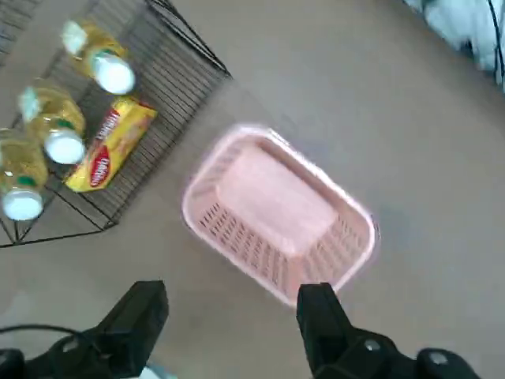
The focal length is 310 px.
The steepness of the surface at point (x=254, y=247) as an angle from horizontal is 85°.
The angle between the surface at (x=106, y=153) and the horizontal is 77°.
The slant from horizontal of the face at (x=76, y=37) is 35°.
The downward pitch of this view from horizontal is 82°.
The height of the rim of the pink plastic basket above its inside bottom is 0.170 meters.
